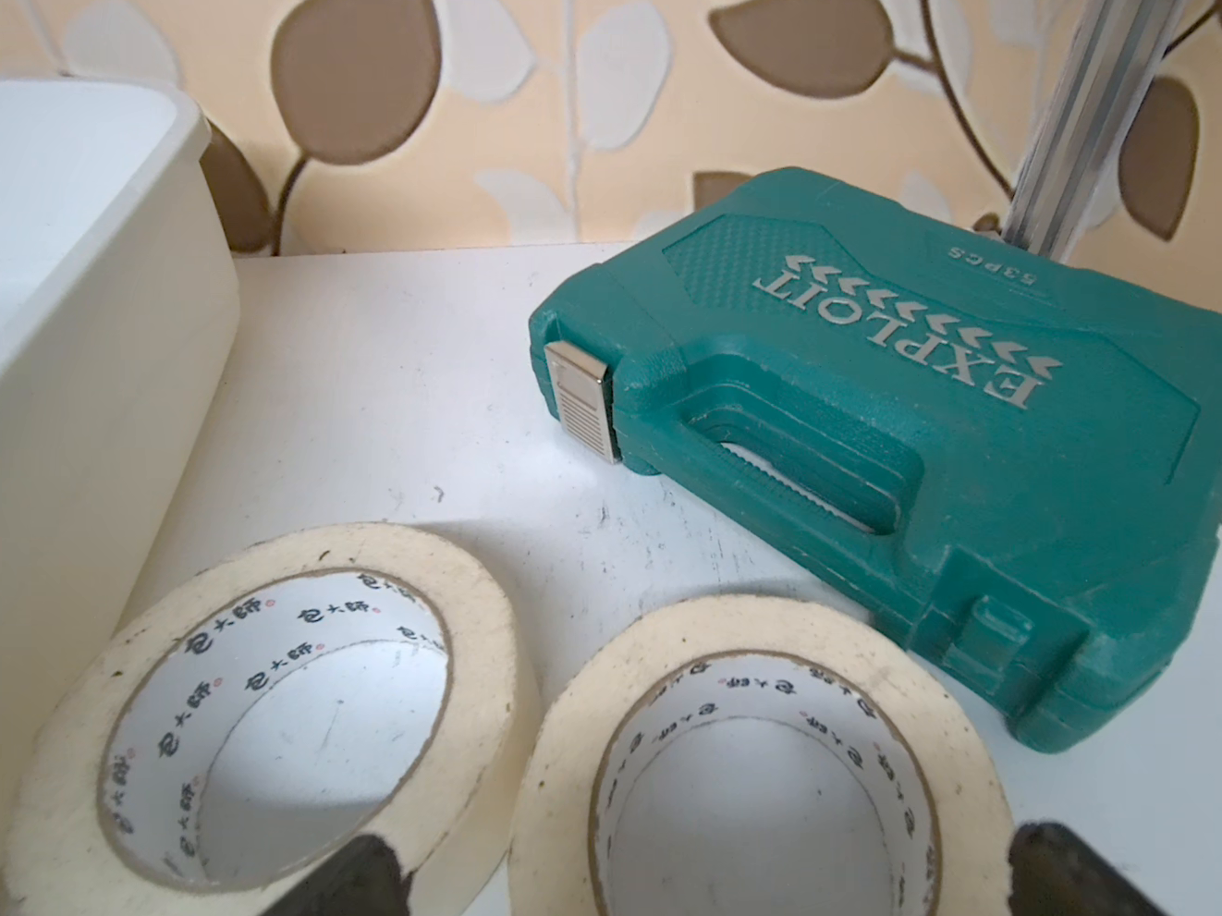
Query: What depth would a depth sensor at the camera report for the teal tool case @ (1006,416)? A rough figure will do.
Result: I'd estimate 8 inches.
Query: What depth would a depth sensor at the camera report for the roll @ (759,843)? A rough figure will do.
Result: I'd estimate 7 inches.
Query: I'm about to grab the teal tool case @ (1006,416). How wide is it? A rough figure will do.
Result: I'd estimate 9 inches.
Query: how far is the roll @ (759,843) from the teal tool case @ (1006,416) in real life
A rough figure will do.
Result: Looks like 6 inches.
